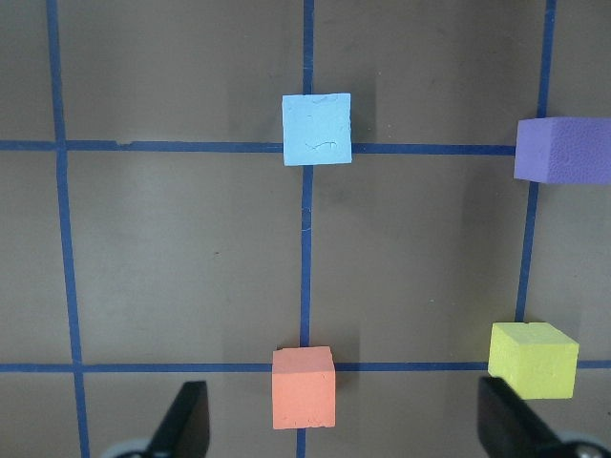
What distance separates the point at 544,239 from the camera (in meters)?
0.47

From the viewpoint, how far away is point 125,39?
1.388 feet

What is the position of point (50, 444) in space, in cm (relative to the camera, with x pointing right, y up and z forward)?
(-28.8, -24.1, 49.3)

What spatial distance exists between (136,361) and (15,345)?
0.418 feet

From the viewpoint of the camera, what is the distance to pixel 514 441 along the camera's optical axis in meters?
0.12

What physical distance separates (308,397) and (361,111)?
0.29 meters

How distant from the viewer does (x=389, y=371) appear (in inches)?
19.43

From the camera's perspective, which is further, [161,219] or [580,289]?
[580,289]

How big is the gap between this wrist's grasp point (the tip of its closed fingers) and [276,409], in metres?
0.30

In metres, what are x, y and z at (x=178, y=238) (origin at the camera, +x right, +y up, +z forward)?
(-0.134, -0.009, 0.458)

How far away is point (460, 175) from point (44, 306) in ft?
1.50

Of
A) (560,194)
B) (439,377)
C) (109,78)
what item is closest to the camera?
(109,78)

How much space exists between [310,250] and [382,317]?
0.11 m

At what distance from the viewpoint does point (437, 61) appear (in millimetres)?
438

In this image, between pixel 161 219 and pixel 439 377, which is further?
pixel 439 377

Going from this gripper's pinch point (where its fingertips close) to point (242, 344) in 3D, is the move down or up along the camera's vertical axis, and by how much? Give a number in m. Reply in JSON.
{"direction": "down", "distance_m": 0.068}

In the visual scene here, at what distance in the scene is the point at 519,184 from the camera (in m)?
0.46

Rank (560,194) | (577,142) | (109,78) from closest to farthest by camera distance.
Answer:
(577,142), (109,78), (560,194)

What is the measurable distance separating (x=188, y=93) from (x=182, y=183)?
89 mm

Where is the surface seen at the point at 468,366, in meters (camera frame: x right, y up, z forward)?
(0.180, -0.154, 0.496)

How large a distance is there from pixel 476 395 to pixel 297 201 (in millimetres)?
300

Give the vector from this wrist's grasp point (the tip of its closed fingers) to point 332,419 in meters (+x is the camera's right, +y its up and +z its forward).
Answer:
(0.013, -0.129, 0.276)

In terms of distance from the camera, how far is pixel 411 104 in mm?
444

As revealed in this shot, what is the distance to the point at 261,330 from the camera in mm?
479

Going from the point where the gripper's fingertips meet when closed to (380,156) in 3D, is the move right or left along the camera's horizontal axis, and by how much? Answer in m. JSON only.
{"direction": "right", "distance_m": 0.062}

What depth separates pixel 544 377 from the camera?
43.6 centimetres

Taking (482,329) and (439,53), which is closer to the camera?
(439,53)
